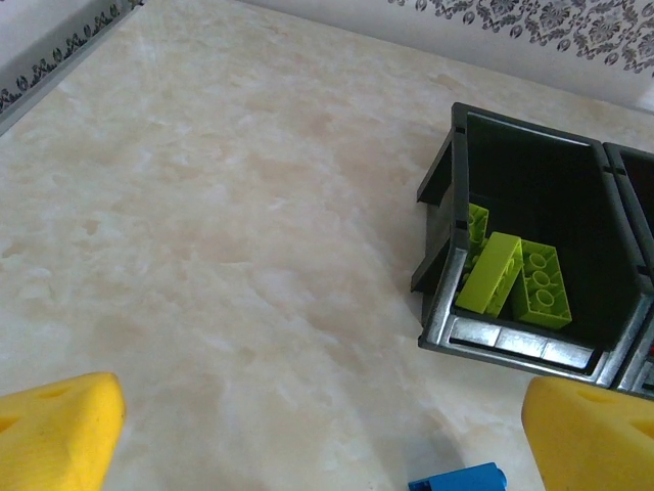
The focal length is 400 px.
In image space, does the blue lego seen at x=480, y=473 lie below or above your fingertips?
below

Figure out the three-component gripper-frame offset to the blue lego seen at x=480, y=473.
8.1 cm to the right, 12.0 cm down, 6.4 cm forward

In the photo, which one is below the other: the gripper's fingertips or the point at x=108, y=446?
the point at x=108, y=446

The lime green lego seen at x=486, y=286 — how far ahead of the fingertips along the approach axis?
15.6 cm

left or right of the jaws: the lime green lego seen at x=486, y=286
right

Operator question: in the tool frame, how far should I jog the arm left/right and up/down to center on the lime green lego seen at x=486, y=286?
10.7 cm to the right, 6.6 cm down

